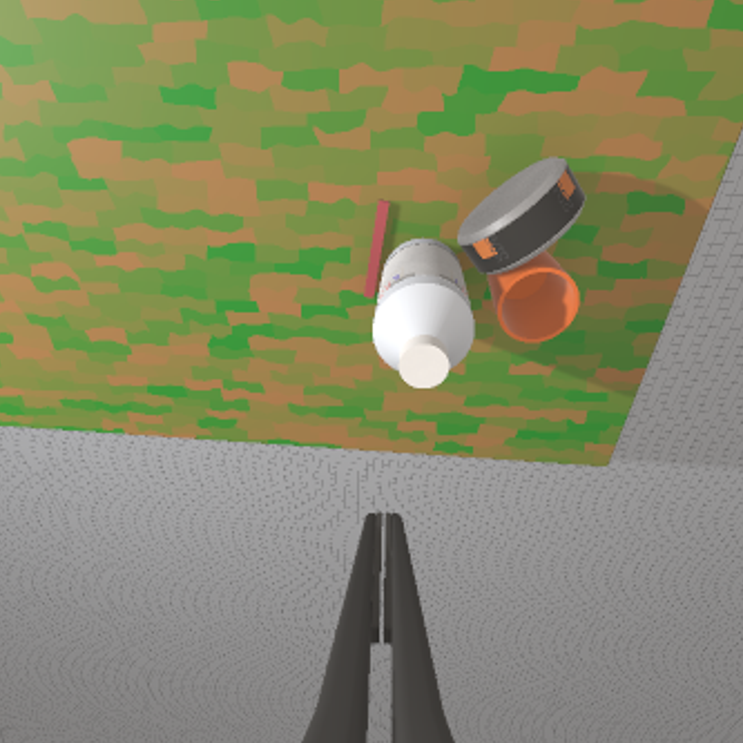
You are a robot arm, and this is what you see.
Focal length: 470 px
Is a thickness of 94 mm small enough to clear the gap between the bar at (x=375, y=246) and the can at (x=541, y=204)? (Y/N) N.
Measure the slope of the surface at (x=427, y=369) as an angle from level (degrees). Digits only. 0
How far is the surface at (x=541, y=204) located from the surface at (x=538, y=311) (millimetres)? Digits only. 104
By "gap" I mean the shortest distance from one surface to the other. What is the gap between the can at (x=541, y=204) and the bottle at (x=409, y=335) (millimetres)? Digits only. 11
